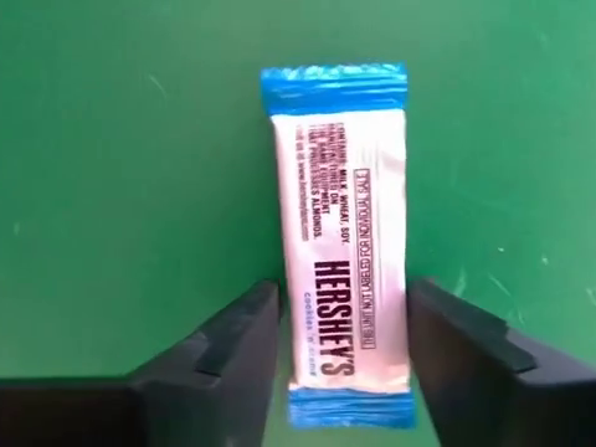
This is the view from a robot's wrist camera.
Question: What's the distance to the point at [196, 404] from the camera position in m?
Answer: That's 0.047 m.

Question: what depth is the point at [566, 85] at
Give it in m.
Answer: Depth: 0.091 m.

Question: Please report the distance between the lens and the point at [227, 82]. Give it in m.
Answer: That's 0.094 m.

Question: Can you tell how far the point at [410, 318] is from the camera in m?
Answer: Roughly 0.094 m from the viewpoint.

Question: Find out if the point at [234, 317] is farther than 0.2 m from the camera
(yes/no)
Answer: no

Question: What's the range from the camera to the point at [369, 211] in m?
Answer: Estimated at 0.090 m.

